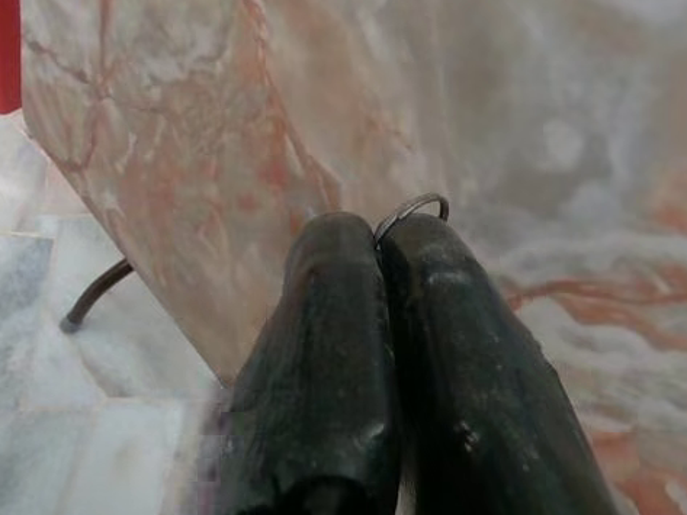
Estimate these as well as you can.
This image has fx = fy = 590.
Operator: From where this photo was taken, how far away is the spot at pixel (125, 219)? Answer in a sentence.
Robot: In this image, the depth of the spot at pixel (125, 219) is roughly 64.9 centimetres.
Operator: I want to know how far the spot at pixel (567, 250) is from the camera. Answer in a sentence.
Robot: The distance from the camera to the spot at pixel (567, 250) is 30.0 centimetres.
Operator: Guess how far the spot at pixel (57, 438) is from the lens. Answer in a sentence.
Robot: Along the camera's viewing axis, the spot at pixel (57, 438) is 80.3 centimetres out.
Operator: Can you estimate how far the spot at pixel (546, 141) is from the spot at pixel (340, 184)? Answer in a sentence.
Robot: Measured in 3D, the distance from the spot at pixel (340, 184) to the spot at pixel (546, 141) is 15.3 centimetres.
